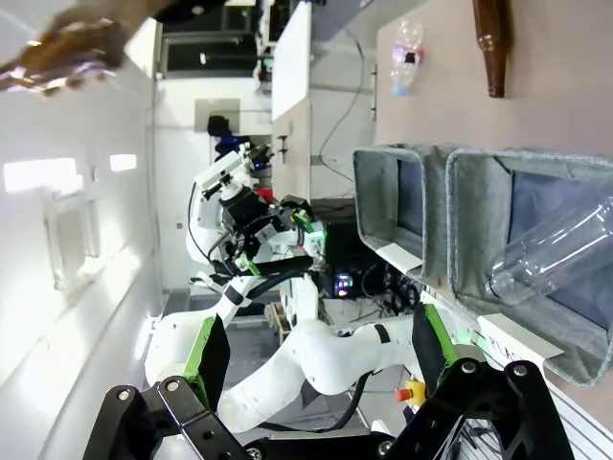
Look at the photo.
(1) In this photo, does the spot at 280,50 lie less than 4 ft from the point the shot was taken from? Reply YES or NO.
Solution: NO
(2) Work out how far the spot at 122,123 is from the camera's viewpoint. In feet, please. Leave out the unit.
Solution: 12
(3) Need the closer of the spot at 560,261 and the spot at 216,332 to the camera.
Solution: spot at 216,332
(4) what depth is the spot at 137,347 at
In feet, please. Leave out the unit.
Solution: 12
(5) Estimate how far from the lens the spot at 55,432 is. In feet, please. Leave out the unit.
Solution: 6
